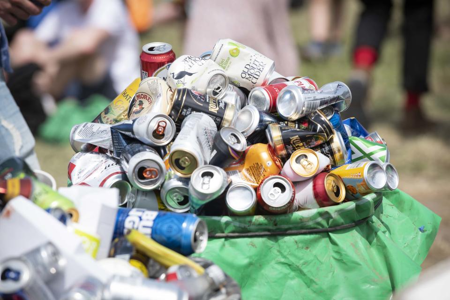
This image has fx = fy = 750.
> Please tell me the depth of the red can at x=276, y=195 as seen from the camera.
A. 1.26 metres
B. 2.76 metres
A.
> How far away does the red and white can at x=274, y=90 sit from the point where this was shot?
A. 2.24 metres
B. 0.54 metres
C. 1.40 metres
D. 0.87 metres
C.
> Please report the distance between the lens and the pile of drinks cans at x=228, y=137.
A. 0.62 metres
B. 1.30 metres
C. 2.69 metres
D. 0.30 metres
B.
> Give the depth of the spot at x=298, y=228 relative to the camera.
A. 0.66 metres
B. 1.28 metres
B.
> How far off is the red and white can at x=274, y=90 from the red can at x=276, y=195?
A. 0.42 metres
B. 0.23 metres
B.
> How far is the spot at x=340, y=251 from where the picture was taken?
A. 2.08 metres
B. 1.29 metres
B.
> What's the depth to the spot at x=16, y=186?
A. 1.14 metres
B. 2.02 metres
A.
